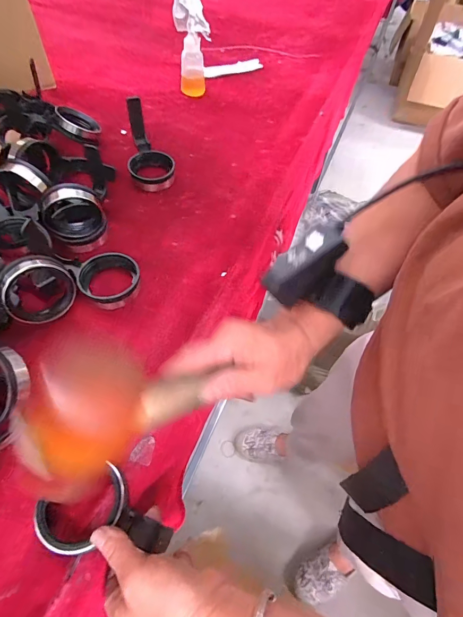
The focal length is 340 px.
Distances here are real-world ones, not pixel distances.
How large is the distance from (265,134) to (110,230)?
362 millimetres

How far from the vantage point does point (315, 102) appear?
75.1 cm

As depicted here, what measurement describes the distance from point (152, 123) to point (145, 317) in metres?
0.422

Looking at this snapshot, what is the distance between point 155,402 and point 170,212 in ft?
1.159

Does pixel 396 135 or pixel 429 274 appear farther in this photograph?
pixel 396 135

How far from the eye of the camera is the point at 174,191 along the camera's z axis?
1.755 ft

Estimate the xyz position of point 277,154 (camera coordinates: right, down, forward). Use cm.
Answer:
(8.2, -27.5, 60.5)

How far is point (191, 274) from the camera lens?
0.451 metres

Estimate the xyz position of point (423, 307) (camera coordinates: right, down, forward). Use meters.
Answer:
(0.112, -0.001, 0.196)

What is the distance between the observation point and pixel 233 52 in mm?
866

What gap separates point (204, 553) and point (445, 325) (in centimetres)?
75.5

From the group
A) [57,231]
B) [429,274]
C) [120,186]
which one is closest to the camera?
[429,274]

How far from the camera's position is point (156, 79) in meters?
0.737

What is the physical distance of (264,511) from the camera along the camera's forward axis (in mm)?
917

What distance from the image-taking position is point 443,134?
0.234 m

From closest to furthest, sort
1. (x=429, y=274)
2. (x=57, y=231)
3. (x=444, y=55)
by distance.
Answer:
(x=429, y=274), (x=57, y=231), (x=444, y=55)

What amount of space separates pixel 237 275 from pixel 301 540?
805 mm

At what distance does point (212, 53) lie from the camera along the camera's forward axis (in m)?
0.855

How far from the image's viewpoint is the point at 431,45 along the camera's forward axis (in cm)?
191.4

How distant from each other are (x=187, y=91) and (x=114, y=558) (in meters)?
0.794

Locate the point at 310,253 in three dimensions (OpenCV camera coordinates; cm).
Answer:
(6.0, -4.2, 25.9)

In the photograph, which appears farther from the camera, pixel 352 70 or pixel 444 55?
pixel 444 55
